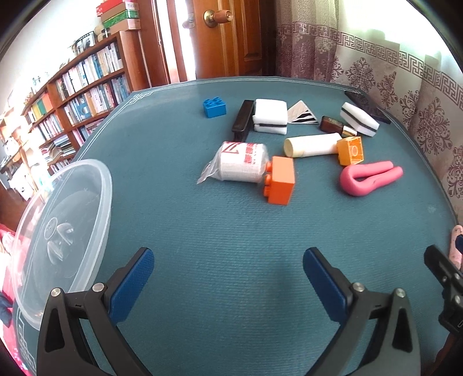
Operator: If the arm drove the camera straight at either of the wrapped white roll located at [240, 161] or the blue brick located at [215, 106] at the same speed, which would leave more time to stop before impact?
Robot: the blue brick
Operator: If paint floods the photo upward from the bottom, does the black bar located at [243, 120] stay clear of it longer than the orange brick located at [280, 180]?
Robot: yes
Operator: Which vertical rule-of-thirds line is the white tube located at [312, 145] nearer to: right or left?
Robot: right
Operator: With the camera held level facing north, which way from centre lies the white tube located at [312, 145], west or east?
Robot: east
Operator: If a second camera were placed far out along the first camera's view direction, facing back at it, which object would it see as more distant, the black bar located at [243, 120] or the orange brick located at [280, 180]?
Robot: the orange brick
